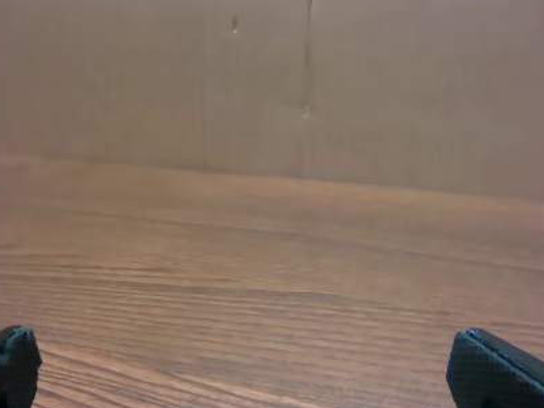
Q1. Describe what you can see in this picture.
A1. Two dark gripper fingertips show at the lower corners in front of a brown wood-grain surface, with a plain, dull brown upright panel with a few small marks behind it.

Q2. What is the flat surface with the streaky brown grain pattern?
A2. A wood-grain surface

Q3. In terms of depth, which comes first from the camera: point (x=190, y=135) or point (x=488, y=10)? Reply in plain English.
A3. Of point (x=190, y=135) and point (x=488, y=10), the lower depth value goes to point (x=488, y=10).

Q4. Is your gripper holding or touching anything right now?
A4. No, the gripper's fingers are apart with nothing visible between them.

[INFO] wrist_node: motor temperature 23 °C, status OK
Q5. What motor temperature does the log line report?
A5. The log line reports a motor temperature of 23 °C.

